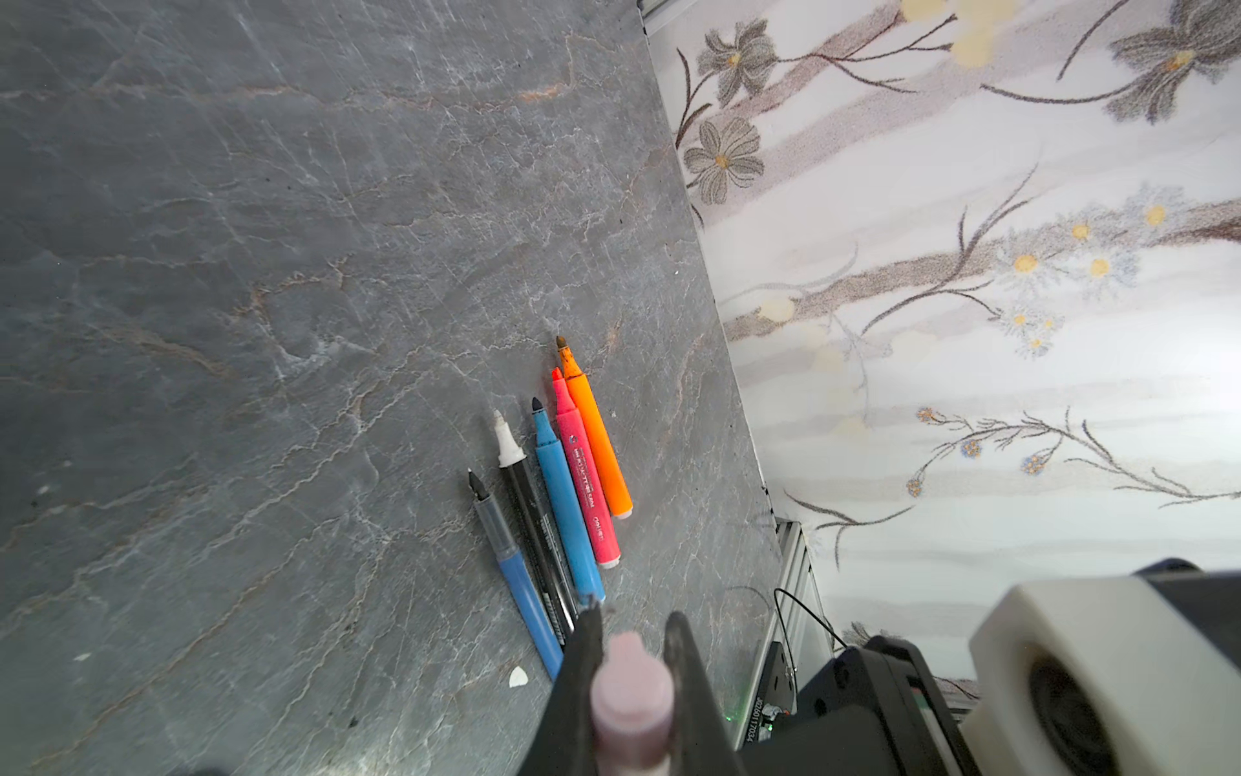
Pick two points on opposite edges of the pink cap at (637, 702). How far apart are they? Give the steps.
Actual size ≈ 1.3 cm
Opposite edges: (591, 702), (673, 702)
Size in the image = 673 - 591 = 82 px
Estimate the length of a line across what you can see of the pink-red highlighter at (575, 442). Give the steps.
Actual size ≈ 12.1 cm
Opposite edges: (554, 369), (611, 567)
Size in the image = √((611 - 554)² + (567 - 369)²) = 206 px
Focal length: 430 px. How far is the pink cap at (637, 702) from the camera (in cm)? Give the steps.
Distance = focal length · actual size / size in the image = 430 · 1.3 / 82 = 6.8 cm
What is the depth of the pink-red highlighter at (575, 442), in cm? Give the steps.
Distance = focal length · actual size / size in the image = 430 · 12.1 / 206 = 25.3 cm
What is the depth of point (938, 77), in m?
0.464
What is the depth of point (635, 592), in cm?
30.9
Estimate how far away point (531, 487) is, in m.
0.227
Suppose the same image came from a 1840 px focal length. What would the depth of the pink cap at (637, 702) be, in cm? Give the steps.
Distance = focal length · actual size / size in the image = 1840 · 1.3 / 82 = 29.2 cm
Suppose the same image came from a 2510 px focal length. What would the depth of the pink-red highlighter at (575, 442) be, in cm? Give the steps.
Distance = focal length · actual size / size in the image = 2510 · 12.1 / 206 = 147.4 cm
